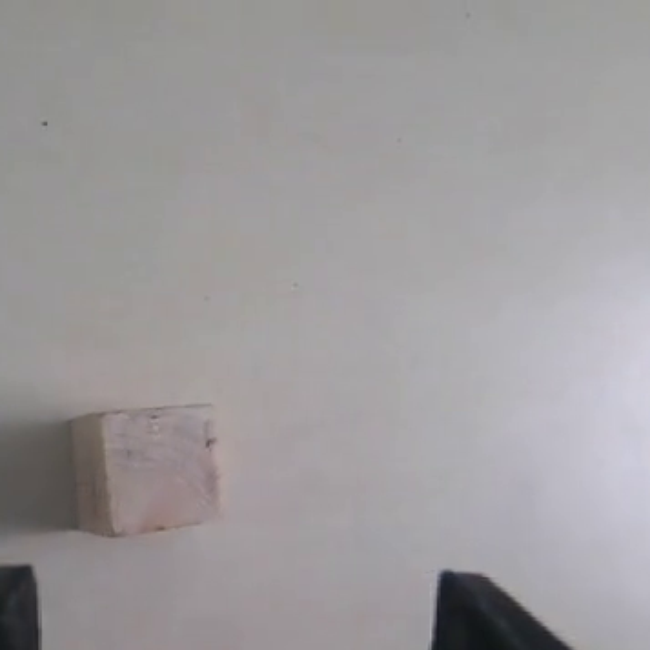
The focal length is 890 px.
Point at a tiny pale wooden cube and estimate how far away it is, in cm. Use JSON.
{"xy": [144, 463], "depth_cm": 28.4}
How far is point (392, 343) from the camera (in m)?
0.378
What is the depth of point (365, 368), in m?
0.371
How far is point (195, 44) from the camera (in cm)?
35.3
